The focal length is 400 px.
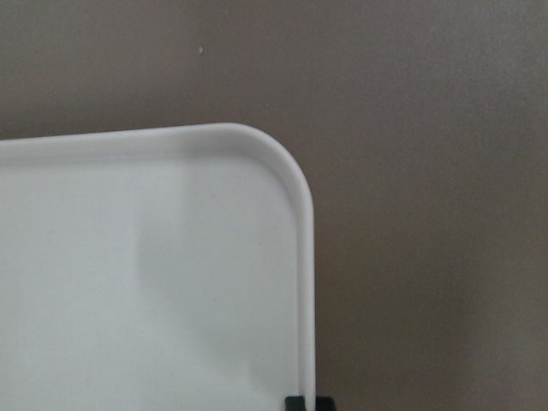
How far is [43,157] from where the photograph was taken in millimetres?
211

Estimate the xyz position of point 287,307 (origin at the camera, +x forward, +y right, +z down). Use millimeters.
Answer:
(192, 6, 50)

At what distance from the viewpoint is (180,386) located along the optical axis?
193mm

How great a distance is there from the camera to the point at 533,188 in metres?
0.191

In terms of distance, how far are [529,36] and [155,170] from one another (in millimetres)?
197

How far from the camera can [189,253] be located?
0.198 m

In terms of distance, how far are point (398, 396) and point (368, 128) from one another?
0.141 m

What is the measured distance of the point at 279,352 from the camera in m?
0.189

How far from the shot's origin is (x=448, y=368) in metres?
0.200

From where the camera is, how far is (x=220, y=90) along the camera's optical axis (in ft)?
0.758

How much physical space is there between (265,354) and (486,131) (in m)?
0.154

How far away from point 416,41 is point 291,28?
6.7cm

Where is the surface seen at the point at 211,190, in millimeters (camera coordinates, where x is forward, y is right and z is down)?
(200, -32, -7)

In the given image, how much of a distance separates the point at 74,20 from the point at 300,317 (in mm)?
234

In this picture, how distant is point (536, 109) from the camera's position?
0.626 feet

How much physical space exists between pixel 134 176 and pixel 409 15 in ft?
0.544

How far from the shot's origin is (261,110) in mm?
225

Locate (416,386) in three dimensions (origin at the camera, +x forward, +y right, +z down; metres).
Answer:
(0.203, 0.073, 0.094)
